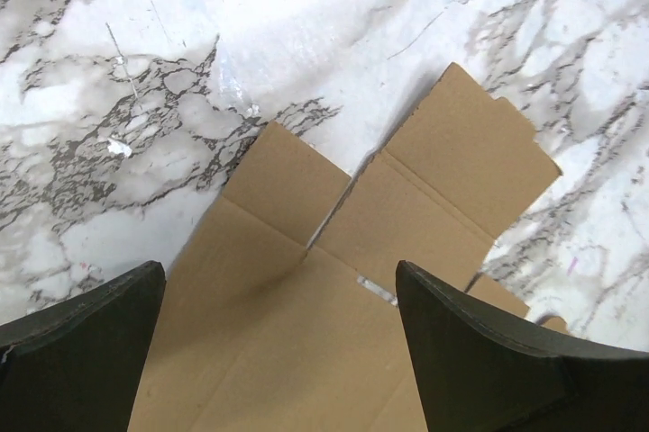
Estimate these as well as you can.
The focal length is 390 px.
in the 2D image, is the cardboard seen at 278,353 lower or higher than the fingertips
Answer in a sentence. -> In the 2D image, the cardboard seen at 278,353 appears lower than the fingertips.
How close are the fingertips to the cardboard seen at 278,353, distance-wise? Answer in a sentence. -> Measured from the fingertips, the cardboard seen at 278,353 is 6.2 cm away.
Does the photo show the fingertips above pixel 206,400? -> Yes.
